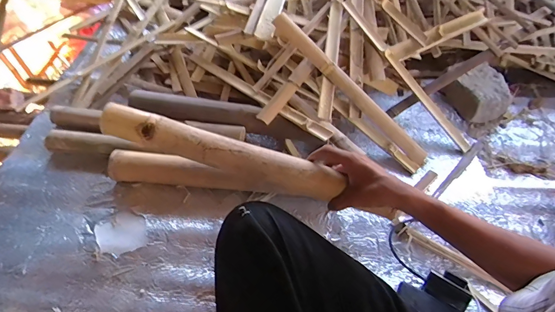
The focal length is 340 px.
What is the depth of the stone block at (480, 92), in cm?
100.5
